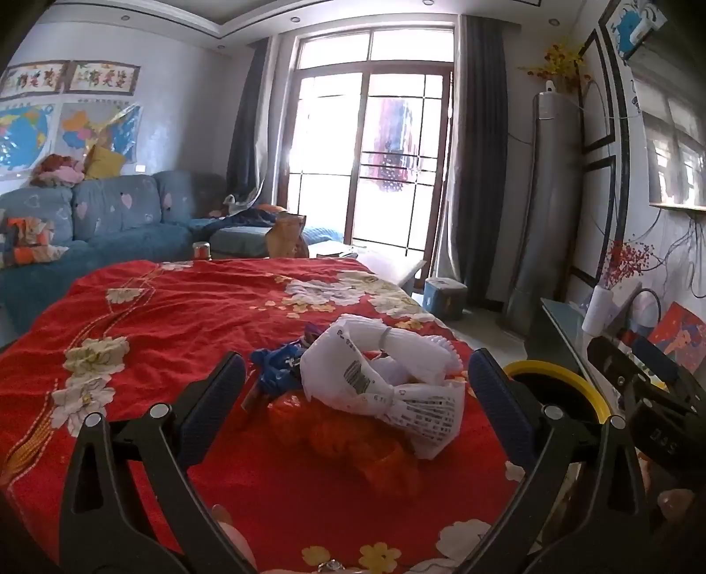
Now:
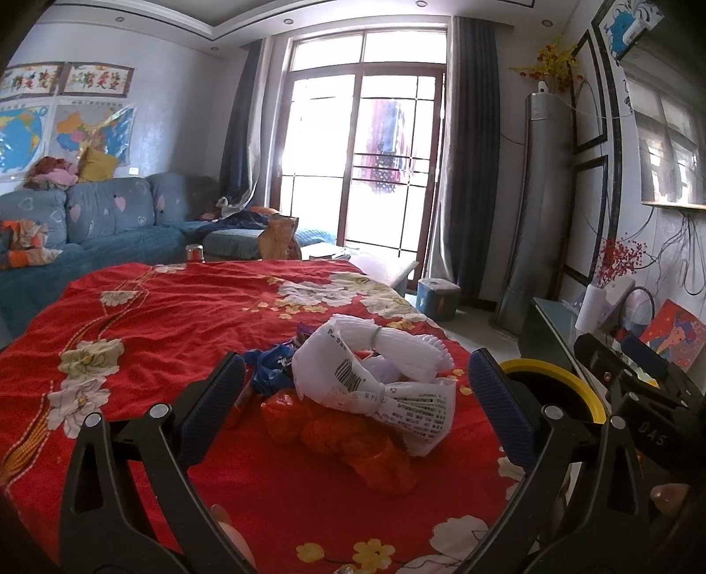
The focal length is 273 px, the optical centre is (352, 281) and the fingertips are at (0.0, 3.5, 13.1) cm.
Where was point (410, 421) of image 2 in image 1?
[419, 424]
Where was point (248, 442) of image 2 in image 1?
[254, 443]
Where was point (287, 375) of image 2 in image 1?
[294, 376]
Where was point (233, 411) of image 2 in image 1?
[237, 412]
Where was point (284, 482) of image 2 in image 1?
[290, 485]
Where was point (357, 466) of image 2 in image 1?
[364, 470]
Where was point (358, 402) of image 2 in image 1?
[367, 404]
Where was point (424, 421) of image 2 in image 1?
[433, 424]
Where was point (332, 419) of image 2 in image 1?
[340, 422]
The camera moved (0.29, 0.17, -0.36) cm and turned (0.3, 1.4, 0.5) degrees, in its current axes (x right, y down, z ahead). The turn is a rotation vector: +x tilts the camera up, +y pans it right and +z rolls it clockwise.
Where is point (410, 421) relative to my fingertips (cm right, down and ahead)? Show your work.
In image 1: (419, 424)
Lens distortion: too large to triangulate
Depth: about 20.3 cm
Right of the camera: about 4.8 cm
Down from the camera: about 11.7 cm
Offset = (right, down, depth) - fingertips = (4.8, 11.7, 20.3) - (0.0, 3.5, 13.1) = (4.8, 8.2, 7.2) cm
Is that point where the fingertips would close? no
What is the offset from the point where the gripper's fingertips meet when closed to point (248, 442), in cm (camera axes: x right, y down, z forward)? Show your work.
In image 1: (254, 443)
Lens distortion: too large to triangulate
Depth: about 20.2 cm
Right of the camera: about -9.5 cm
Down from the camera: about 14.5 cm
Offset = (right, down, depth) - fingertips = (-9.5, 14.5, 20.2) - (0.0, 3.5, 13.1) = (-9.5, 11.0, 7.1) cm
Is that point where the fingertips would close? no
